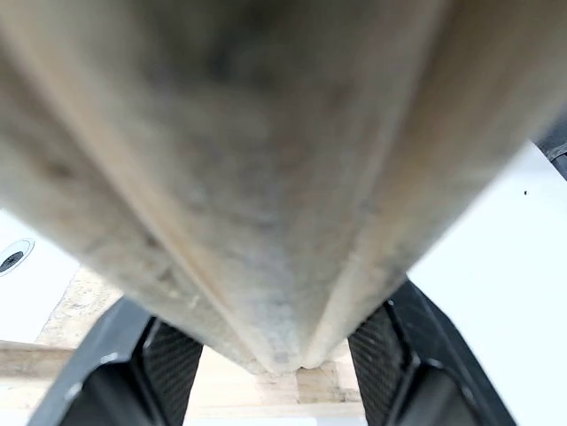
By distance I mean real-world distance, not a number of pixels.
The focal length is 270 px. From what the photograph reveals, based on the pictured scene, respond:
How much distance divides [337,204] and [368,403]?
0.059 m

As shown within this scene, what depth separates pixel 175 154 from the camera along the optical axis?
1.34 inches

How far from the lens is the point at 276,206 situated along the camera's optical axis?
0.127 feet

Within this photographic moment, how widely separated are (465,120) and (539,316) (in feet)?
0.574

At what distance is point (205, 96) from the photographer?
3.0 centimetres

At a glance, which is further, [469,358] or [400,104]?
[469,358]

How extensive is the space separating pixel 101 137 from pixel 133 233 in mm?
15

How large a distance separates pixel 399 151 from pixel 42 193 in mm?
49

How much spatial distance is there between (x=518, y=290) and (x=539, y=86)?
177 millimetres

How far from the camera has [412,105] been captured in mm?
33

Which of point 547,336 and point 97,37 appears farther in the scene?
point 547,336

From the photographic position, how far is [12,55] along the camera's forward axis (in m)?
0.029

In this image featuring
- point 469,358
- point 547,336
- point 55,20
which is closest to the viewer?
point 55,20

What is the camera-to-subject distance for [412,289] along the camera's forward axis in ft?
0.216

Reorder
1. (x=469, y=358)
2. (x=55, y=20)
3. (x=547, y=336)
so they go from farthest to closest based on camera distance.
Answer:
(x=547, y=336)
(x=469, y=358)
(x=55, y=20)

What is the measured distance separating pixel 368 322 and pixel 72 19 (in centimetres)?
7.5

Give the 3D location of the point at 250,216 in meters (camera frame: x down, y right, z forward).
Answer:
(-0.002, -0.005, 0.040)

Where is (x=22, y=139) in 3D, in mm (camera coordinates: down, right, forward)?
(-11, -32, 33)

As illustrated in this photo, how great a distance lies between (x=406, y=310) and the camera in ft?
0.200

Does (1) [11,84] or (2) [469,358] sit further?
(2) [469,358]

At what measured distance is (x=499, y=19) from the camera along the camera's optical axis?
0.028 metres

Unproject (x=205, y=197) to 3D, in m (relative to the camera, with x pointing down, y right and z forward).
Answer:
(-0.004, -0.011, 0.038)

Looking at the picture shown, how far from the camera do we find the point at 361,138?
0.034 m
